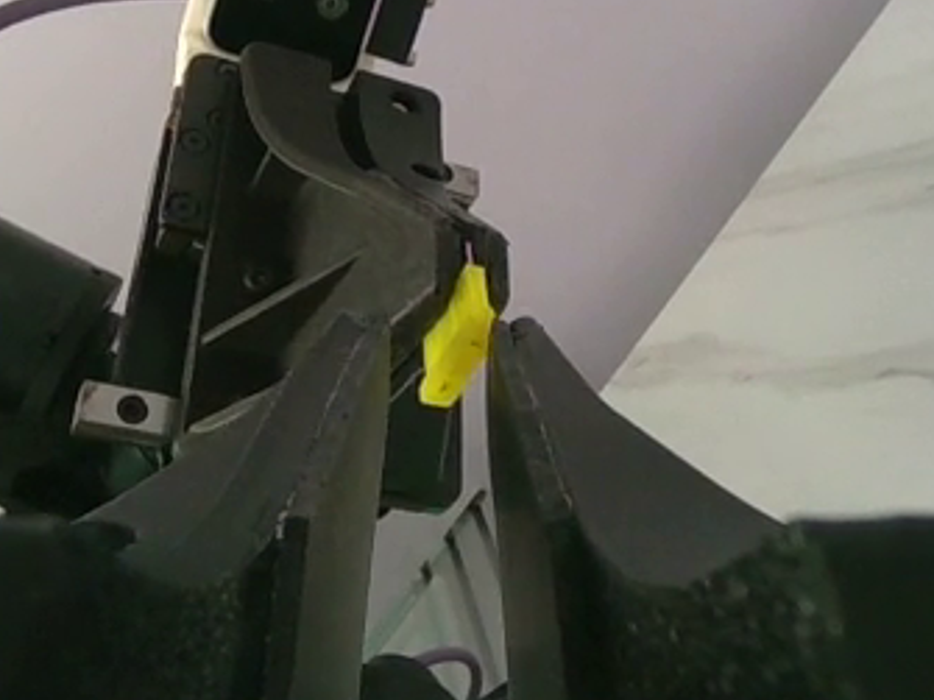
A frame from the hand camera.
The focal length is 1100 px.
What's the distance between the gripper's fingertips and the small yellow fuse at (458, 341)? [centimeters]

0.7 centimeters

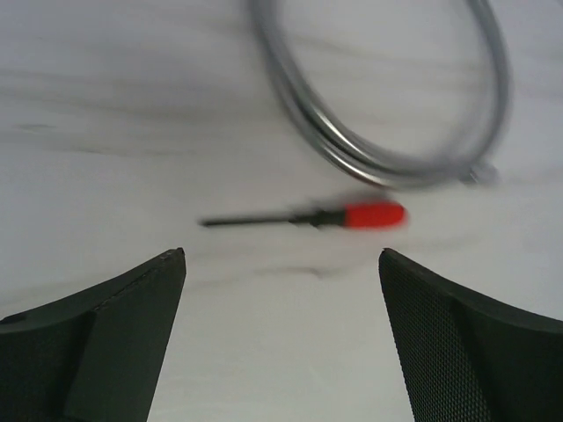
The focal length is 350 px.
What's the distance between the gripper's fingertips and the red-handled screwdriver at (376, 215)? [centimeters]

14.9 centimeters

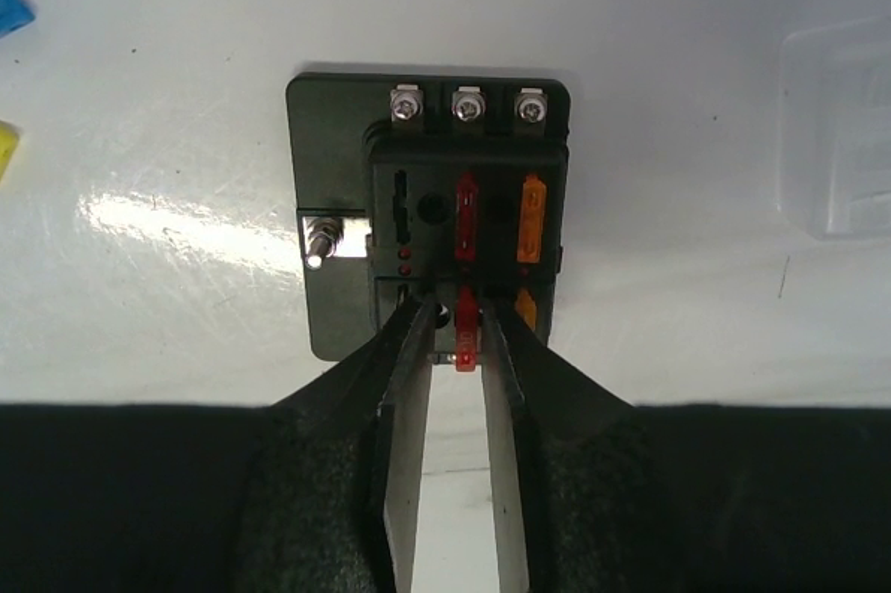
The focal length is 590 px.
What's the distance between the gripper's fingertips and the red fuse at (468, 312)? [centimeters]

0.6 centimeters

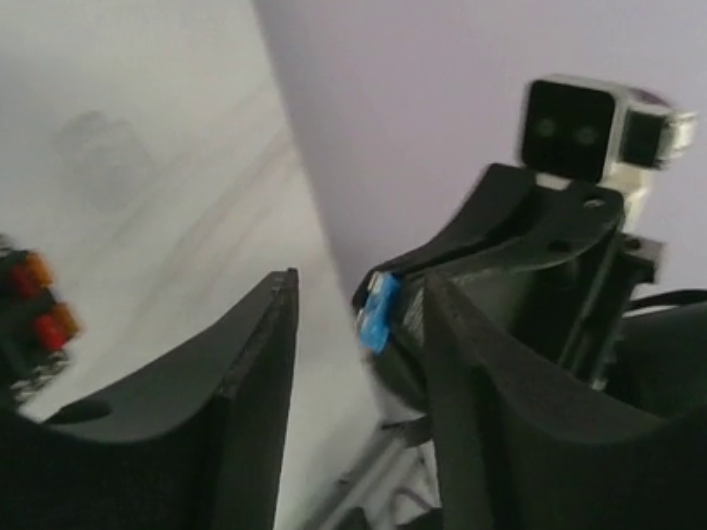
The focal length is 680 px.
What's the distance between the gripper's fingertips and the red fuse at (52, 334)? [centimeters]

25.9 centimeters

